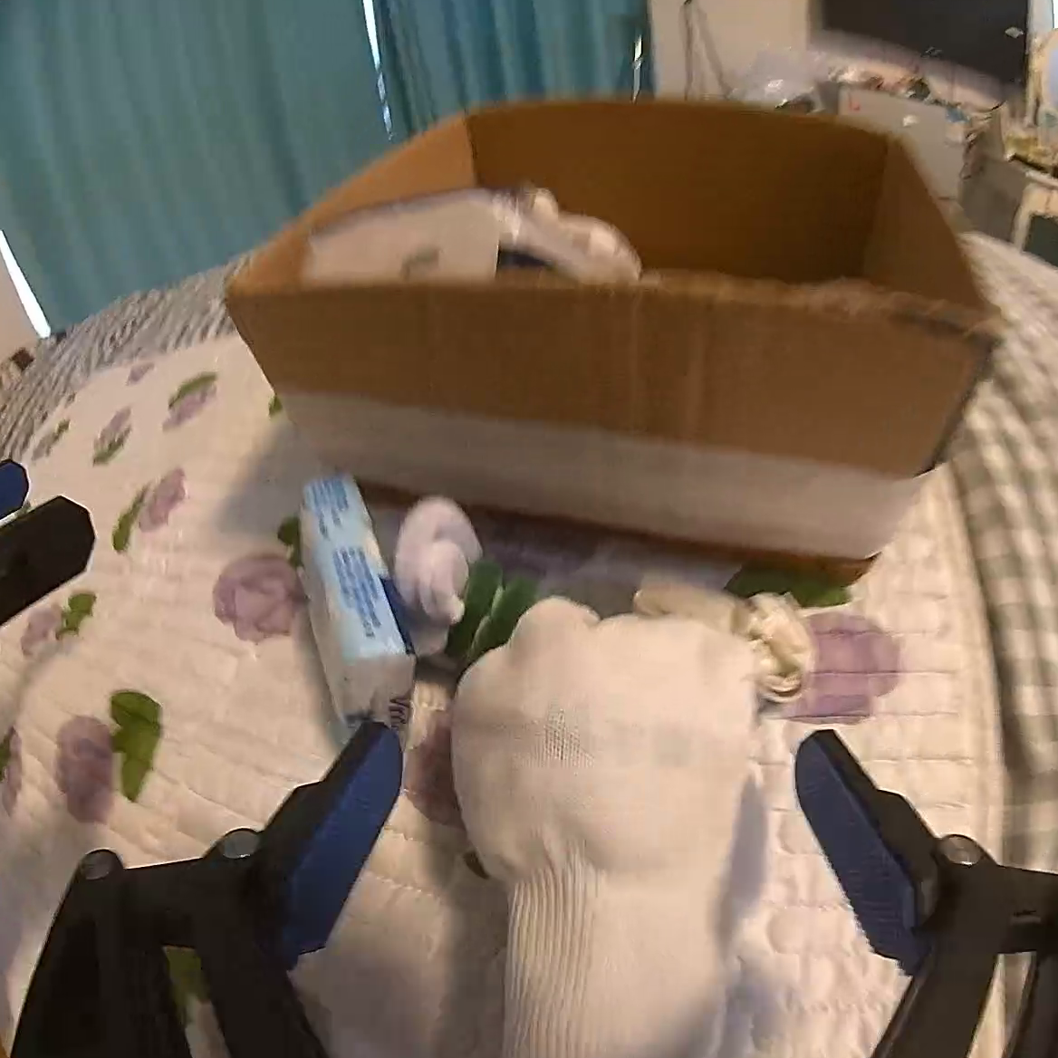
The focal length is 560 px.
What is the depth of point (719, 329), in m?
0.103
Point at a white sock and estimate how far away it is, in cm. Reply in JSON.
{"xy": [610, 840], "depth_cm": 8.9}
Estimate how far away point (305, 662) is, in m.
0.170
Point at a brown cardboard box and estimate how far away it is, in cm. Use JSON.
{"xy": [601, 369], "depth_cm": 11.9}
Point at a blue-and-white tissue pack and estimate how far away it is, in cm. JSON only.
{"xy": [353, 594], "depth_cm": 12.8}
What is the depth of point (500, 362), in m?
0.124
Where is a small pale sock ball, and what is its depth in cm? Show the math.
Position in the image: (439, 554)
Endpoints: (392, 564), (467, 587)
Apparent size = √((467 − 392)² + (587 − 564)²) = 78 px
Actual size ≈ 2.1 cm
Distance = focal length × actual size / apparent size = 560 × 2.1 / 78 = 15.1 cm
